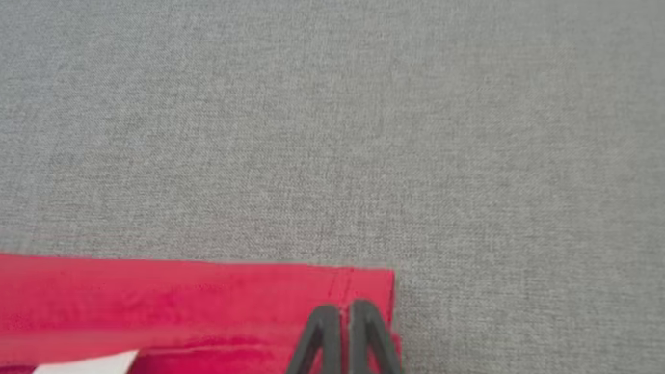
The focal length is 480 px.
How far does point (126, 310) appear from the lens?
0.144m

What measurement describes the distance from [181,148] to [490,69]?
11.8cm

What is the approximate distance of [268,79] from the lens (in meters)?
0.198

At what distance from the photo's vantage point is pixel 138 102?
8.01 inches

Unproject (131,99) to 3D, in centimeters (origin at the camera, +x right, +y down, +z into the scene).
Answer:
(-8.2, -3.5, 20.5)

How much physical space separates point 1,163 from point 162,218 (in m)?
0.084

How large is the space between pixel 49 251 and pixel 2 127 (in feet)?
0.243

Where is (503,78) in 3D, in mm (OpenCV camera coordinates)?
(62, -39, 182)

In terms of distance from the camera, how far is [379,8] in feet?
0.692

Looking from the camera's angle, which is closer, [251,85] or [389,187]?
[389,187]

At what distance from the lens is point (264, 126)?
0.185 m

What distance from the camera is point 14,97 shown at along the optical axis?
221 millimetres

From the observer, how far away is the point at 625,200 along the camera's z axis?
15.1 centimetres

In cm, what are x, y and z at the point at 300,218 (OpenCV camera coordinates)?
(-1.1, 1.1, 16.2)

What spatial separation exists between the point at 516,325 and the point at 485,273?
0.060 ft

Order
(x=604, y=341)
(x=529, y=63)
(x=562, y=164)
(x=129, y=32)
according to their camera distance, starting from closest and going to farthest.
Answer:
(x=604, y=341) < (x=562, y=164) < (x=529, y=63) < (x=129, y=32)

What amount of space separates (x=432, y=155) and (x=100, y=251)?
0.397ft

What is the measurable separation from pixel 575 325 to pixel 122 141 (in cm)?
17.4

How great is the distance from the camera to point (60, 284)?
0.506ft

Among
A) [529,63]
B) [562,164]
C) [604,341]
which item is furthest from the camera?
[529,63]

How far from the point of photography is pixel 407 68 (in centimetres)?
19.0

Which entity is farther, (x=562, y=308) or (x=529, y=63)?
(x=529, y=63)

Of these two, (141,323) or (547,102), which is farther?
(547,102)
